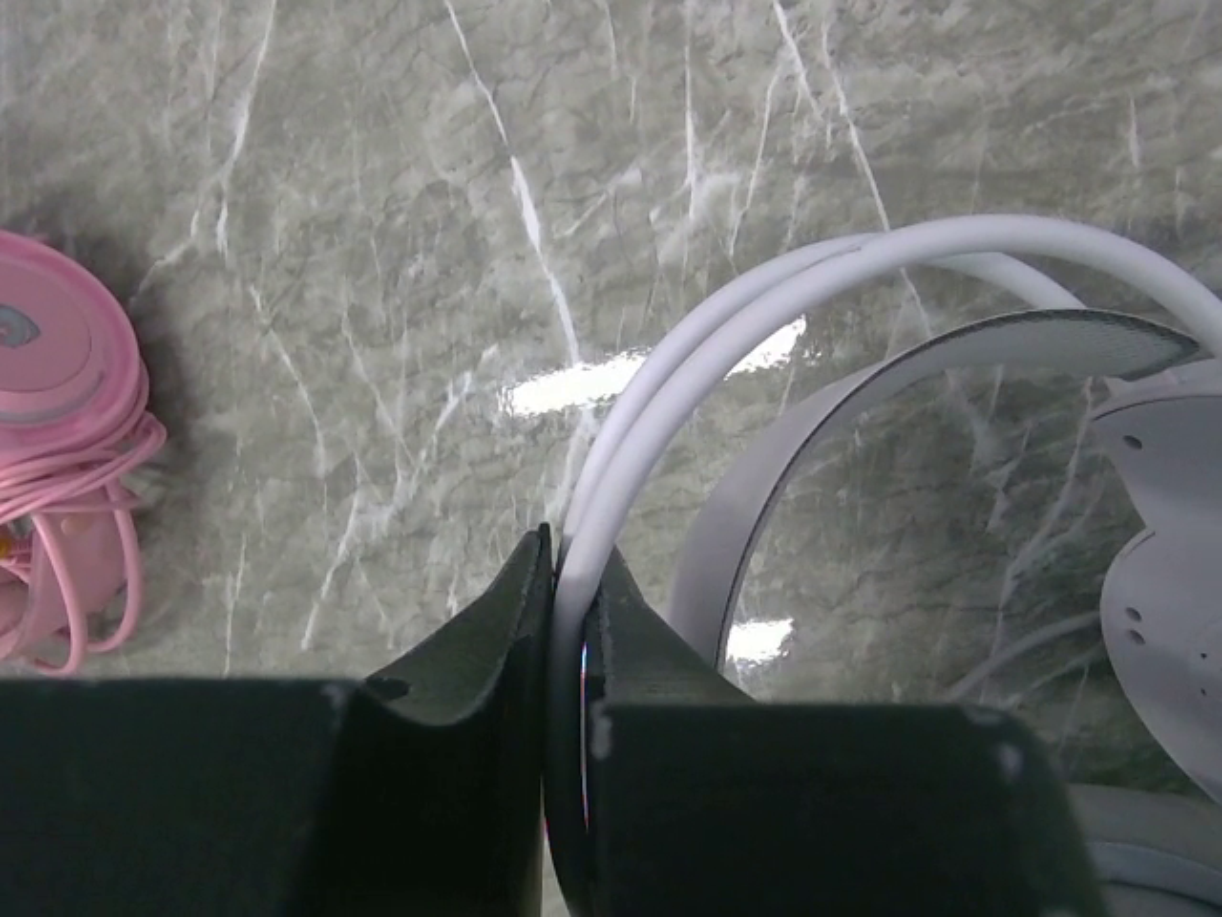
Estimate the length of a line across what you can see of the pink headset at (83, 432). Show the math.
Real size ≈ 16.8 cm
Opposite edges: (83, 268), (83, 660)
Size in the image = 660 - 268 = 392 px
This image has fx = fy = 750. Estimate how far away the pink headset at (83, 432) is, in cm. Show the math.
Distance from the camera = focal length * real size / size in the image = 750 * 16.8 / 392 = 32.1 cm
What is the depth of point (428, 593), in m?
0.306
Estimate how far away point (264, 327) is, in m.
0.315
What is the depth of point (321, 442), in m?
0.313
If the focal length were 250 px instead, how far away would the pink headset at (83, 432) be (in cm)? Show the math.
Distance from the camera = focal length * real size / size in the image = 250 * 16.8 / 392 = 10.7 cm
